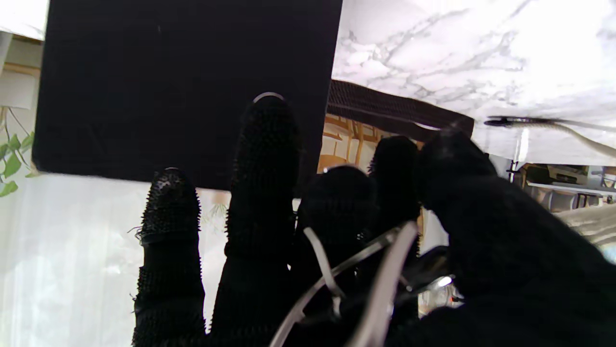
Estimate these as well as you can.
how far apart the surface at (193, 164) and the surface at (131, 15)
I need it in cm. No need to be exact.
8 centimetres.
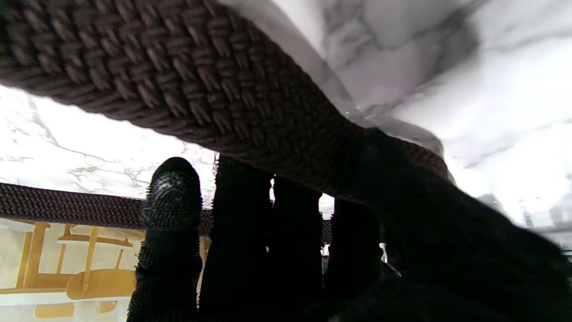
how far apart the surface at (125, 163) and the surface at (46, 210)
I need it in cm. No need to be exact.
14 centimetres.
